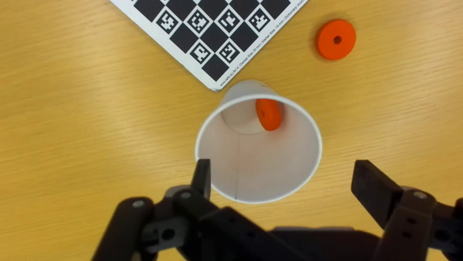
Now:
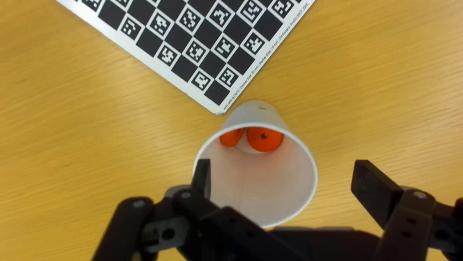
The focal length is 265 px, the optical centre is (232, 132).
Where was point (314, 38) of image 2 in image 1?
[318, 22]
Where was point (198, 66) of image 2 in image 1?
[199, 38]
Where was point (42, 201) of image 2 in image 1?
[5, 172]
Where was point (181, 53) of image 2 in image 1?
[182, 21]
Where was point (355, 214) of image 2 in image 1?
[335, 199]
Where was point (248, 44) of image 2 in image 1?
[253, 19]
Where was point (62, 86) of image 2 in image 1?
[40, 44]
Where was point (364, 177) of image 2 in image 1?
on the gripper
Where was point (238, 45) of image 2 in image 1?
[243, 20]
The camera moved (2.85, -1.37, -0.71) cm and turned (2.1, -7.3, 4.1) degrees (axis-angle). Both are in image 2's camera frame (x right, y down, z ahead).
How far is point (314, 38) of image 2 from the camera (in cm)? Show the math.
Match in image 1: (318, 22)
Lens distortion: small
Corrected for the turn = (318, 22) rotated by (-2.1, 7.3, -4.1) degrees = (347, 21)
Shift in x = 347 - 314 = 33 px
Pixels from centre = 347 - 232 = 115 px
Depth = (focal length * move right - pixels from centre * move ahead) / shift = (265 * 2.85 - 115 * (-0.71)) / 33 = (755.25 - (-81.65)) / 33 = 836.9 / 33 = 25.4 cm
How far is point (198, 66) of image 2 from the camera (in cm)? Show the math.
Match in image 1: (199, 38)
Lens distortion: small
Corrected for the turn = (199, 38) rotated by (-2.1, 7.3, -4.1) degrees = (227, 51)
Shift in x = 227 - 198 = 29 px
Pixels from centre = 227 - 232 = -5 px
Depth = (focal length * move right - pixels from centre * move ahead) / shift = (265 * 2.85 - (-5) * (-0.71)) / 29 = (755.25 - 3.55) / 29 = 751.7 / 29 = 25.9 cm
